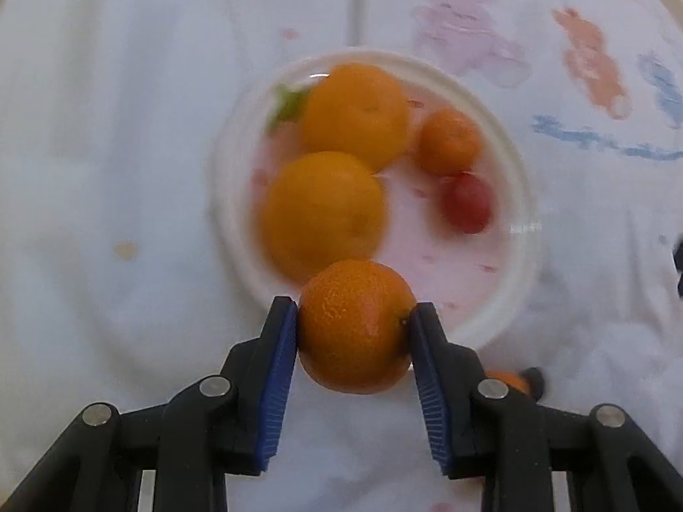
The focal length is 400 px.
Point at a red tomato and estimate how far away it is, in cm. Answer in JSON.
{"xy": [469, 201], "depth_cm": 23.4}
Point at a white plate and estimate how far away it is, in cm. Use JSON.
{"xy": [506, 308], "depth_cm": 21.6}
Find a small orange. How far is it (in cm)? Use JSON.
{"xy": [355, 324], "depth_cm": 11.2}
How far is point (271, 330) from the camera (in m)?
0.10
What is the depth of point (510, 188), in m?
0.26
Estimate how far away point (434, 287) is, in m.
0.23
